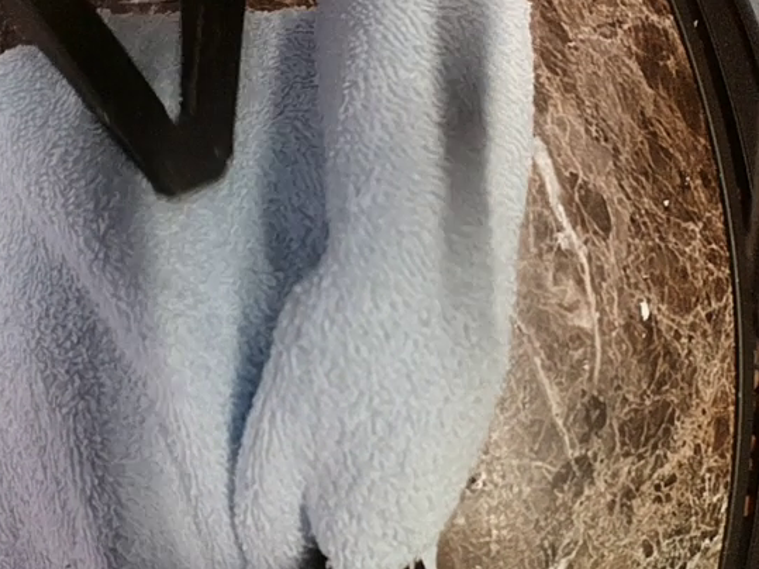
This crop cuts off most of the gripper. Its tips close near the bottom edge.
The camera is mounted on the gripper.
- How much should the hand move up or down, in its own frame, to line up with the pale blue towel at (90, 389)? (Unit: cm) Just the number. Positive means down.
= -3.5
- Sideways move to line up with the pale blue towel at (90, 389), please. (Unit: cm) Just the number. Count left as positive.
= +5.8
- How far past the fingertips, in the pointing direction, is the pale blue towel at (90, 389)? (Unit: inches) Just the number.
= 0.4
